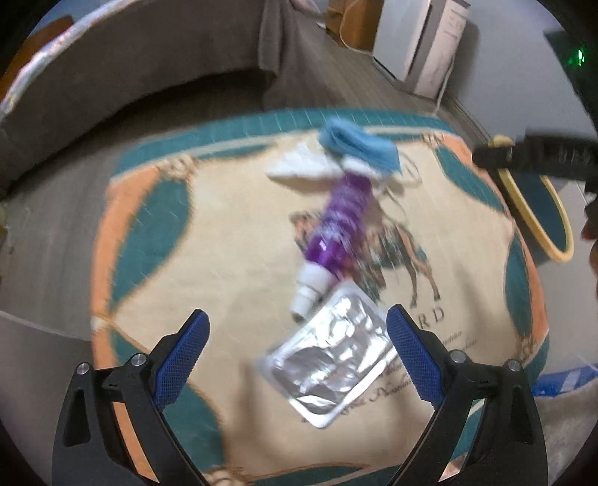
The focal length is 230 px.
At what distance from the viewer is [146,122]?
0.597 metres

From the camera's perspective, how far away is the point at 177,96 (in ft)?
2.182

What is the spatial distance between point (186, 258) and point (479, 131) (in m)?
1.095

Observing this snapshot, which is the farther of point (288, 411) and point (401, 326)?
point (288, 411)

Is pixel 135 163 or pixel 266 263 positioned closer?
pixel 266 263

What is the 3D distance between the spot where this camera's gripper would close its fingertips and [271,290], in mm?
45

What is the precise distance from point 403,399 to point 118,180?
0.354 metres

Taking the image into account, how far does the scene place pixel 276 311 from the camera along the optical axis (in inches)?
6.43

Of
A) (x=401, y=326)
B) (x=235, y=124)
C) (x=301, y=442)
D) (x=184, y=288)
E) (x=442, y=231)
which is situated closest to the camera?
(x=401, y=326)

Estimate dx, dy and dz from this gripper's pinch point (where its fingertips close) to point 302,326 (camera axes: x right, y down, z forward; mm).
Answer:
(3, 20, 23)

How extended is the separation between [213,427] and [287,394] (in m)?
0.063

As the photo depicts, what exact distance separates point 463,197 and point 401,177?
88 mm

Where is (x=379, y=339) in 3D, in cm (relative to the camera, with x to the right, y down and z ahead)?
(5.8, 6.7, 15.0)

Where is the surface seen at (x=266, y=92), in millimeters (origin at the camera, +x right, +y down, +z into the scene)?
(-98, -461, 573)

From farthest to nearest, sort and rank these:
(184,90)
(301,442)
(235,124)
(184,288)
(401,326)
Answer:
1. (184,90)
2. (235,124)
3. (184,288)
4. (301,442)
5. (401,326)

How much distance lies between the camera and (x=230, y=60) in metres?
0.461

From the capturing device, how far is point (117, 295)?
15.2 cm

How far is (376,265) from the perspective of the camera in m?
0.185

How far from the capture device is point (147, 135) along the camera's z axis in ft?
1.853

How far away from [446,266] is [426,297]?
4.2 centimetres

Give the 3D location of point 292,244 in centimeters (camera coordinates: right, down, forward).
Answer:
(-0.6, -0.2, 18.8)

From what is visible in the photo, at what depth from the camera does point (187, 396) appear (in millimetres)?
128

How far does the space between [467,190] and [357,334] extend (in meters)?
0.226

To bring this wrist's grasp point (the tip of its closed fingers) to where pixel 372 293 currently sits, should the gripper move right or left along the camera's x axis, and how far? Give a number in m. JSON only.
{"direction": "right", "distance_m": 0.058}

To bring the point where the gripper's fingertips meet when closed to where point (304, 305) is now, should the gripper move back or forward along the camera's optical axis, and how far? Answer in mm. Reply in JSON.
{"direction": "forward", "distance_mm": 22}

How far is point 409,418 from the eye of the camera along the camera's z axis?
0.417 ft

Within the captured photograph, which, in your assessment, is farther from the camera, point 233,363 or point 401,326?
point 233,363
